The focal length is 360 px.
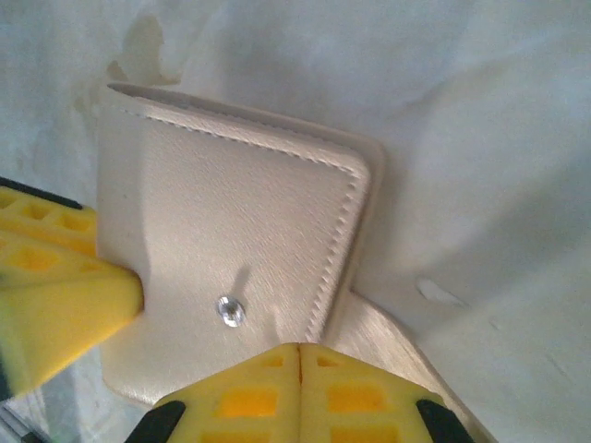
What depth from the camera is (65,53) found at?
0.163m

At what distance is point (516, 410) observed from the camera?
0.084m

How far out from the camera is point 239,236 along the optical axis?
0.309ft

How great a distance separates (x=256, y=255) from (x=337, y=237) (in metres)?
0.022

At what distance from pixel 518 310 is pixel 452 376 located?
0.025 m

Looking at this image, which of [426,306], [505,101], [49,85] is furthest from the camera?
[49,85]

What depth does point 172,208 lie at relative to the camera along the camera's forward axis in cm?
9.8

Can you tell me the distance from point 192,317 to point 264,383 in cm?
4.6

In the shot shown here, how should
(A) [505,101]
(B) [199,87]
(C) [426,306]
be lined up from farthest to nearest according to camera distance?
(B) [199,87] > (C) [426,306] > (A) [505,101]

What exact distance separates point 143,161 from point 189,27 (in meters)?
0.051

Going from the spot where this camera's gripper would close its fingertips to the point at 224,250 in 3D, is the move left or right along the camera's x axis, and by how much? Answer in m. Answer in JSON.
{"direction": "left", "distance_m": 0.020}

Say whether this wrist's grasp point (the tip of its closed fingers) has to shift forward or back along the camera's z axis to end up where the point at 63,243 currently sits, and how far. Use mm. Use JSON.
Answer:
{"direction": "forward", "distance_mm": 20}

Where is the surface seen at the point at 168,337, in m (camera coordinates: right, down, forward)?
(-0.040, 0.036, 0.115)

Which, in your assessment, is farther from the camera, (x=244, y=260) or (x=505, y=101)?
(x=244, y=260)

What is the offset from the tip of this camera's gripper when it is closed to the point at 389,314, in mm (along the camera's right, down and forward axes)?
(25, -11, 5)

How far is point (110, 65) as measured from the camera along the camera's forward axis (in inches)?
5.71

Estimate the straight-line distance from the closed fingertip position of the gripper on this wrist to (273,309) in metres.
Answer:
0.015

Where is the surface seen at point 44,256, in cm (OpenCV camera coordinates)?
(-7.2, 0.9, 10.3)

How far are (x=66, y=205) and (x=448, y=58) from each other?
0.429 feet

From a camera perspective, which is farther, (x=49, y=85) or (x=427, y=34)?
(x=49, y=85)

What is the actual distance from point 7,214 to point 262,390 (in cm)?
10.0

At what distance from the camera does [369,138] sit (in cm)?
8.9

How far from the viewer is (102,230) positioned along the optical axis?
109 millimetres

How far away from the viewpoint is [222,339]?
10.8 cm

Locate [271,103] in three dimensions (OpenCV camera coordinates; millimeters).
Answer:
(-7, -35, 104)

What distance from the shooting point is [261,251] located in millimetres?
93
